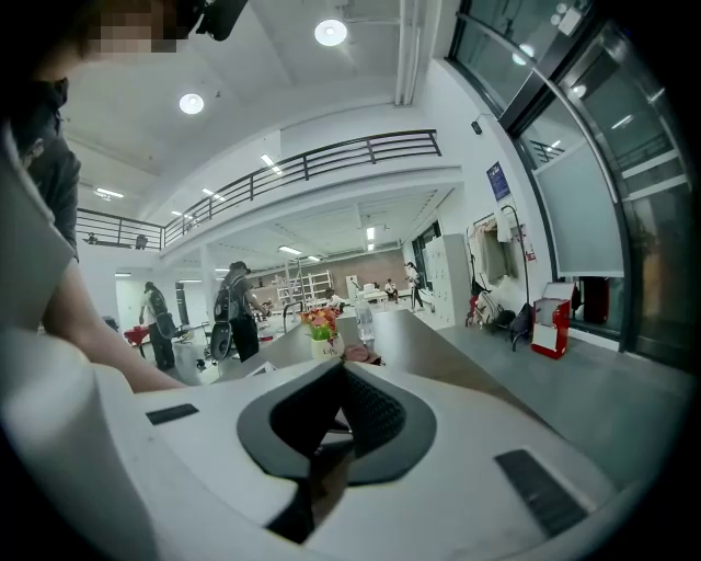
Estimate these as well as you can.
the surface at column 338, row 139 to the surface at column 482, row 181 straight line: 8.5 ft
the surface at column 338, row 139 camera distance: 8.7 ft
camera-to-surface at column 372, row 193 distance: 7.8 ft
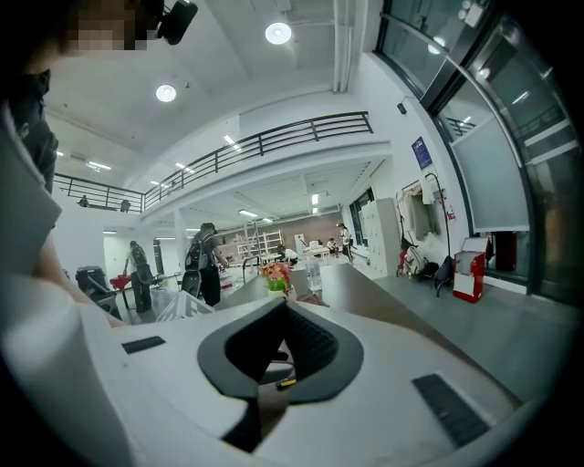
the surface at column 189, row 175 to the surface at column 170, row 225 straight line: 8.9 ft
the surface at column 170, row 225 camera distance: 14.7 ft
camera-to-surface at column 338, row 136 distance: 8.2 ft
